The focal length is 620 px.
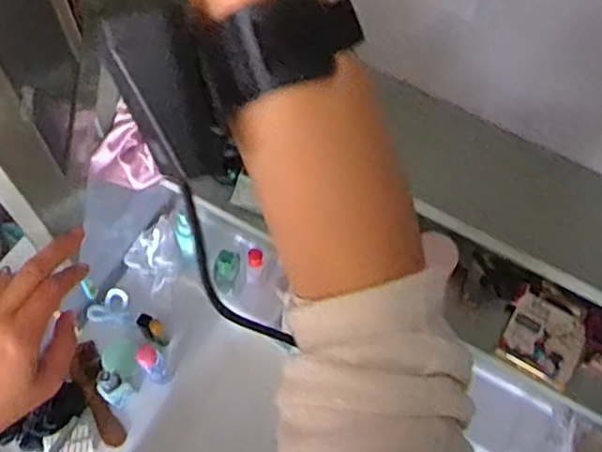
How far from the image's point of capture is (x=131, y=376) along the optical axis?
3.123 feet

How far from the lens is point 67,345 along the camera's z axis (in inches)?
17.97

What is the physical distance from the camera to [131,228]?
1006mm

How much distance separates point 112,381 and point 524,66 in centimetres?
66.7

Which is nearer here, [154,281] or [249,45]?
[249,45]

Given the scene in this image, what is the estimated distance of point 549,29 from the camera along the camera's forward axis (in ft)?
1.489

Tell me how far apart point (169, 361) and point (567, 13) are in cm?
74.3

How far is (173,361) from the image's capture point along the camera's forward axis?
37.65 inches

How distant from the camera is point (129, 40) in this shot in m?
0.232

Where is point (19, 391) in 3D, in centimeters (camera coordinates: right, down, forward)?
(-19.0, 11.2, 41.8)

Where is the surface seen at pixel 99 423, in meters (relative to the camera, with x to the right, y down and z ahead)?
(-0.297, 0.292, 0.916)

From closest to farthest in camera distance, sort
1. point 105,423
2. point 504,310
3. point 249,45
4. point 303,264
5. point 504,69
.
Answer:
point 249,45 → point 303,264 → point 504,69 → point 504,310 → point 105,423

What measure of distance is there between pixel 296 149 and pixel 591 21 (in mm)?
292

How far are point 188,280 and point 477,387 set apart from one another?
0.486 meters

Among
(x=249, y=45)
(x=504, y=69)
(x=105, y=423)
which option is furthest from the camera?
(x=105, y=423)

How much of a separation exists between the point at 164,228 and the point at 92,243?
0.381ft

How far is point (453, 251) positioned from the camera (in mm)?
640

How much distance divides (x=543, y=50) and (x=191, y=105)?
0.335 m

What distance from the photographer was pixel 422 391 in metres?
0.237

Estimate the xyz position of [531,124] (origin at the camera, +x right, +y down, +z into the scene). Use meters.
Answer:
(0.201, -0.089, 0.541)

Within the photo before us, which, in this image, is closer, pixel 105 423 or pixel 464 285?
pixel 464 285

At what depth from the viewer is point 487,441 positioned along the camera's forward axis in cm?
97.1

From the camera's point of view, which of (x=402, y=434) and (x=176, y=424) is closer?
(x=402, y=434)
